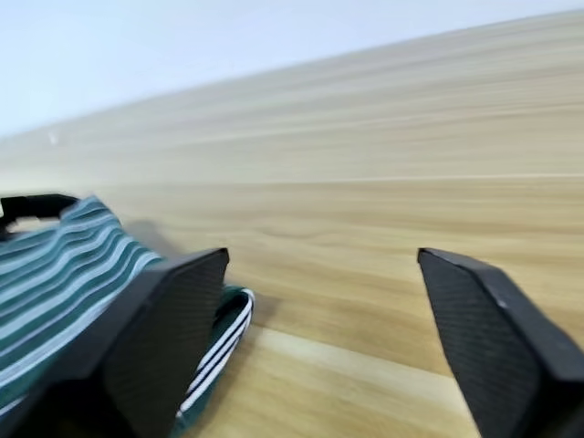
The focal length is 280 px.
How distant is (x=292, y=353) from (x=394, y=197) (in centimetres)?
13.0

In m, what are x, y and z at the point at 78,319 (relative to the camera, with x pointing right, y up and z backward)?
(-0.137, -0.053, -0.173)

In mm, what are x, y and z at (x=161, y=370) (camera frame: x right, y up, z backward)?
(-31, -31, -64)

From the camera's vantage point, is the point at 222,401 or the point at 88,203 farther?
the point at 88,203

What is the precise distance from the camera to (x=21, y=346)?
0.534 ft

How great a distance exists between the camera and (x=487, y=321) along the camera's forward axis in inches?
2.47

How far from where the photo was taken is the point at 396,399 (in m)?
0.114

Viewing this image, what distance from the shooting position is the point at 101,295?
0.598 ft

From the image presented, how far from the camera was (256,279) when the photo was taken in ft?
0.596

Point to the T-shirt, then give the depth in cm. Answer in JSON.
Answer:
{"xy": [64, 265], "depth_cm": 21.2}

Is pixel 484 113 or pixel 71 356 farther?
pixel 484 113

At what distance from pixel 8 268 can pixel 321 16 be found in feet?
1.962

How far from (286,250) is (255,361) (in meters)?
0.077

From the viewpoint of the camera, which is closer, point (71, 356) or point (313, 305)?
point (71, 356)

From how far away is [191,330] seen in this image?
2.99 inches

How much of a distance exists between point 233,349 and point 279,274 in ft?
0.181

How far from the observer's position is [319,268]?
17.4cm

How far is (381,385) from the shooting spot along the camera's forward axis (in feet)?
0.389
